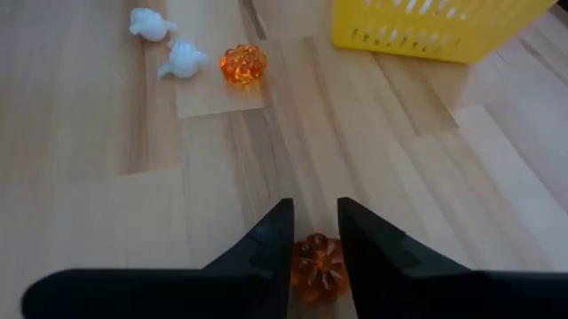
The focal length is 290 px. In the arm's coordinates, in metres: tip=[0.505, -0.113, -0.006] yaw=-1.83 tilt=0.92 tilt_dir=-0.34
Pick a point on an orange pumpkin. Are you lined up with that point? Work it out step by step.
Orange pumpkin: at (317, 265)
Spot straight below the gripper: (314, 209)
Error right in the image ≈ -0.002 m
Error up in the image ≈ -0.021 m
Image right, in the arm's axes = (cos(yaw), sin(yaw)) = (cos(-1.83), sin(-1.83)) = (-0.256, -0.967)
Image up, in the arm's axes = (-sin(yaw), cos(yaw)) = (0.967, -0.256)
Move = error right × image right + error up × image up = -0.002 × (-0.256, -0.967) + (-0.021) × (0.967, -0.256) = (-0.020, 0.007) m
New position = tip + move = (0.505, -0.113) + (-0.020, 0.007) = (0.485, -0.106) m
Length of the move = √((-0.020)² + 0.007²) = 0.021 m
Lined up (within 0.02 m)? 0.021 ≥ 0.02, so no
